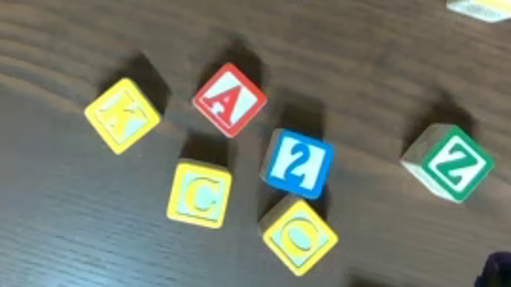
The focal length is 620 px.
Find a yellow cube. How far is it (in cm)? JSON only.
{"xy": [122, 116], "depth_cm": 32.7}
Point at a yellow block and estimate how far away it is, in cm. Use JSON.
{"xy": [201, 182], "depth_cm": 32.4}
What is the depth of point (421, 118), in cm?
35.3
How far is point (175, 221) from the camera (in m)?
0.353
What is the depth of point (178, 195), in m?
0.324
